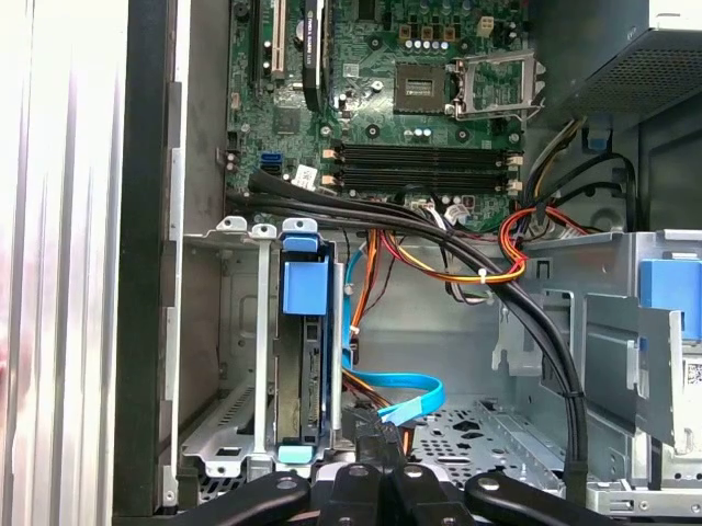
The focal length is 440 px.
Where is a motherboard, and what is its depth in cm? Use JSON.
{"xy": [374, 99], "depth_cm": 36.3}
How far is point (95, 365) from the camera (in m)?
0.37
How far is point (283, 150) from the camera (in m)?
0.36
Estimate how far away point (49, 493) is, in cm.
37.0
